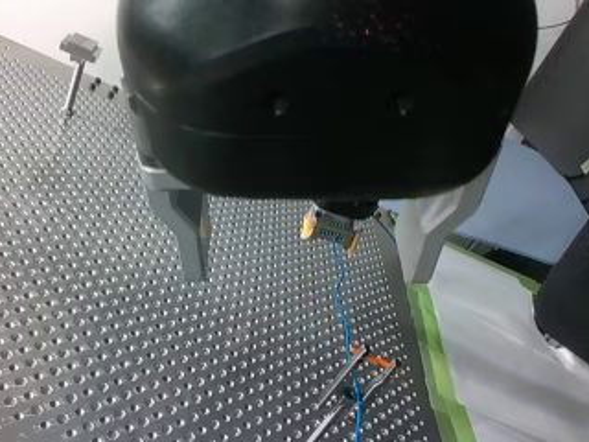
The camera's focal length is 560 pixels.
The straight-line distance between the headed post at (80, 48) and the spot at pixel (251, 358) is 0.446 m.
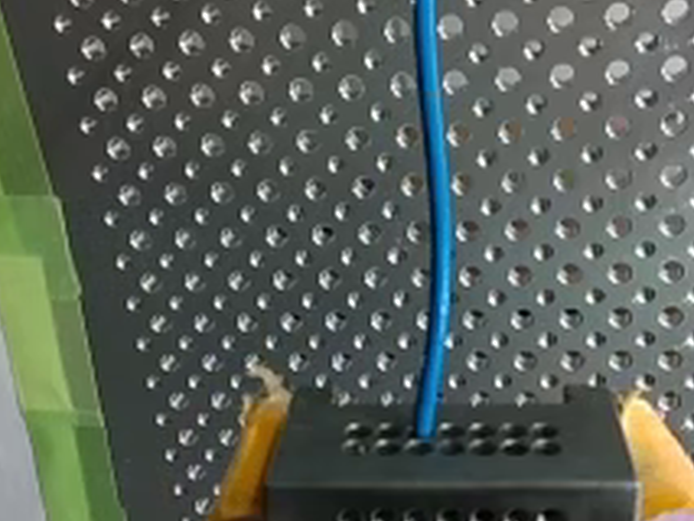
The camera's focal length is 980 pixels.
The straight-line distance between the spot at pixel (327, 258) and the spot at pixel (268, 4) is 0.103 m.
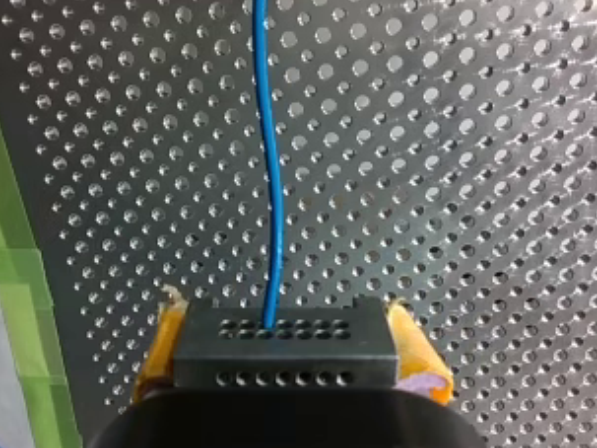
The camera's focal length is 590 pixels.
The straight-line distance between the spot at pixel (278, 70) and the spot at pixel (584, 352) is 0.274 m.
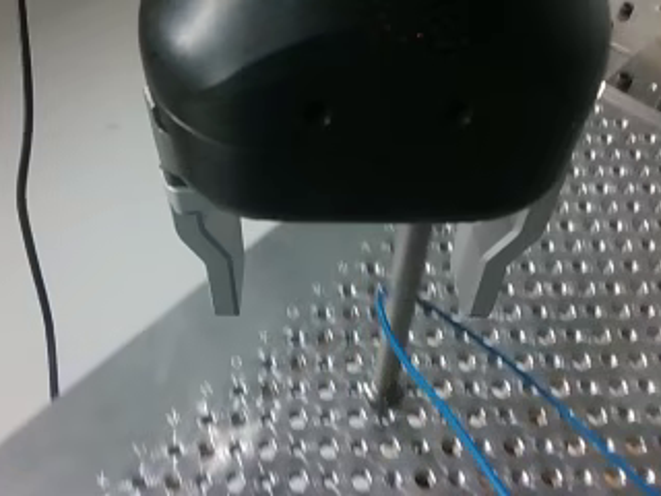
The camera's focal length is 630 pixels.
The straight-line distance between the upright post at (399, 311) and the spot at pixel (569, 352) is 0.126 m.
